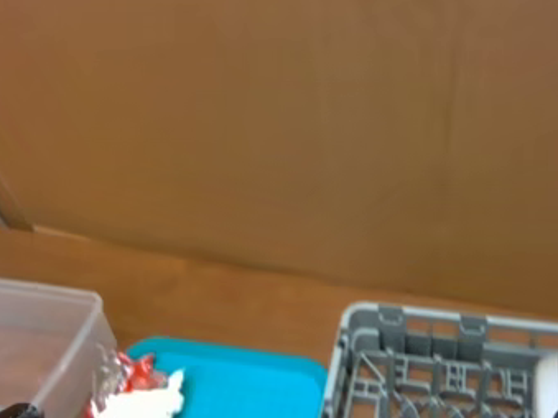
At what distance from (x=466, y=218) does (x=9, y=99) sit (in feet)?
2.298

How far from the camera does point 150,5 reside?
63.5 centimetres

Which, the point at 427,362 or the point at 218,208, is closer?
the point at 427,362

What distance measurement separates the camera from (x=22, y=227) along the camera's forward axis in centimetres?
107.8

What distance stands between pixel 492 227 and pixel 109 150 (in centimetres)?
56.4

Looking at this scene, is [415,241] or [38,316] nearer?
[415,241]

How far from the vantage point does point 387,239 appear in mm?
728

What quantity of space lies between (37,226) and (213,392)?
0.569 meters

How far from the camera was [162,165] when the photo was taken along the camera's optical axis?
80.4 centimetres

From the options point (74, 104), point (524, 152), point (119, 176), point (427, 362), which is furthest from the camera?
point (119, 176)

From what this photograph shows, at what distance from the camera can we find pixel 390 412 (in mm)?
620

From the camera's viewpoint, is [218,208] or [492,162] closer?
[492,162]

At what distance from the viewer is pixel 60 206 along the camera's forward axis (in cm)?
98.2

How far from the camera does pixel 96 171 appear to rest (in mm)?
875

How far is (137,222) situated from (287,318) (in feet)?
1.050

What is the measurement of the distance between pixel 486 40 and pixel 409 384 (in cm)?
39.7

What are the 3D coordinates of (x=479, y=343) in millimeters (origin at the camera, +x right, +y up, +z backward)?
(239, -159, -618)

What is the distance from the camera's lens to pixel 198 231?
0.871 meters

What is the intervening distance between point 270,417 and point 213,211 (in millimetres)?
321

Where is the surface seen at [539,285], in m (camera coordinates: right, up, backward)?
(0.340, -0.100, -0.680)

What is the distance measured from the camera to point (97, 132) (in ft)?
2.671

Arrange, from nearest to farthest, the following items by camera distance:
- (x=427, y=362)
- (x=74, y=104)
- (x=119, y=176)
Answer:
(x=427, y=362) → (x=74, y=104) → (x=119, y=176)

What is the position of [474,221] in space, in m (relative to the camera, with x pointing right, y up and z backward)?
(0.244, -0.016, -0.656)
